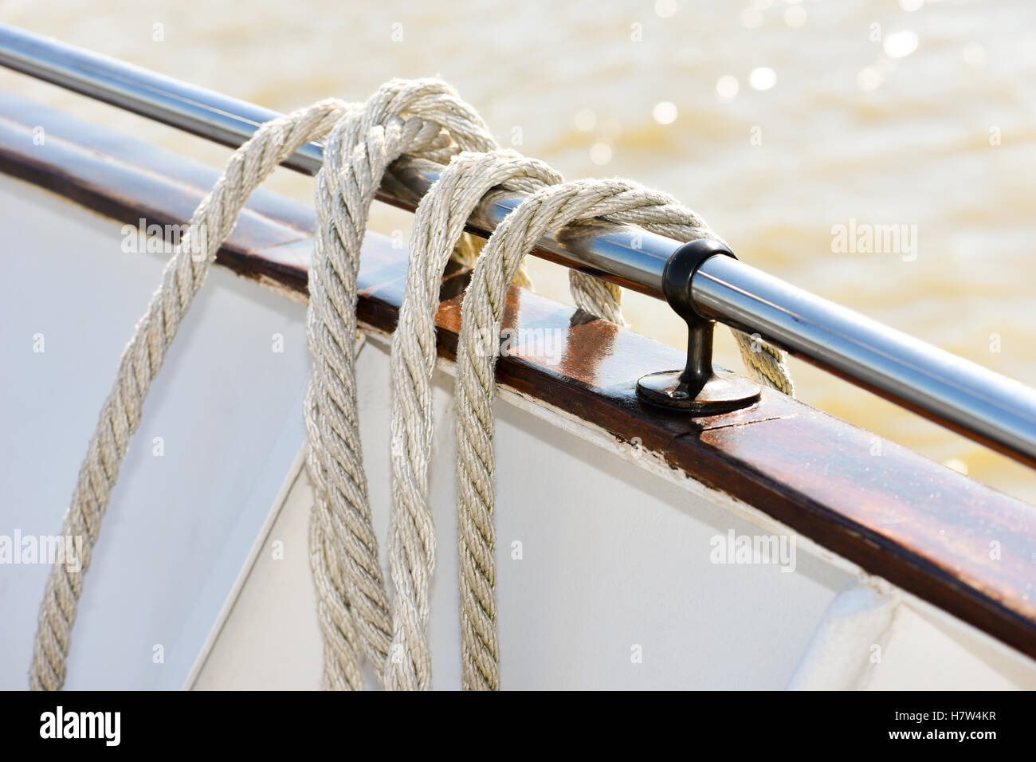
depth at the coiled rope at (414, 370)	36.6 inches
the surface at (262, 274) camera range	43.5 inches
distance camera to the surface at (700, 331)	35.8 inches
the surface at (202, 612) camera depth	42.2 inches
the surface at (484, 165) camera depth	37.6 inches
